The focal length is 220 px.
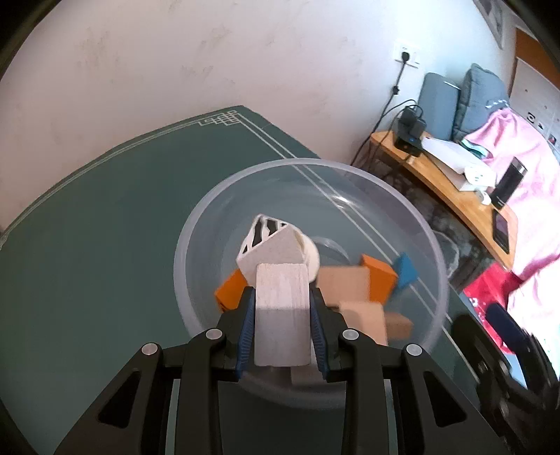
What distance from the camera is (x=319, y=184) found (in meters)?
0.234

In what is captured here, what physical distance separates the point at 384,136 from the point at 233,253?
2.075ft

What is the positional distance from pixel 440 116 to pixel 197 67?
0.917 m

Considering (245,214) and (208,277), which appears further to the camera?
(245,214)

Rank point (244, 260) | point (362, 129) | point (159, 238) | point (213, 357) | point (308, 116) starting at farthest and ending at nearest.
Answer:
point (362, 129) → point (308, 116) → point (159, 238) → point (244, 260) → point (213, 357)

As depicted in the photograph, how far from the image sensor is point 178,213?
21.7cm

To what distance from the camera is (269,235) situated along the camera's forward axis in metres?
0.133

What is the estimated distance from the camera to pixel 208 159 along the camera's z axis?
0.280 m

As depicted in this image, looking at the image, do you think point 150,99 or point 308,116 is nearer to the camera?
point 150,99

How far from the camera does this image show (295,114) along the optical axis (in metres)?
0.503

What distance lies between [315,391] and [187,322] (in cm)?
8.7

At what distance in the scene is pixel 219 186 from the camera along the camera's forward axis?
0.628 ft

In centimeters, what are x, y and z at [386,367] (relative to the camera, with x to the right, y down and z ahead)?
(3.9, 4.8, 6.1)

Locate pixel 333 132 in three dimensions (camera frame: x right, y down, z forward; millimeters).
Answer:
(165, -326, 602)

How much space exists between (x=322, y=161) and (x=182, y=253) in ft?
0.563

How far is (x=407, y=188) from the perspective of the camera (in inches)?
23.15

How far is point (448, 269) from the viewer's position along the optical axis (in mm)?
551
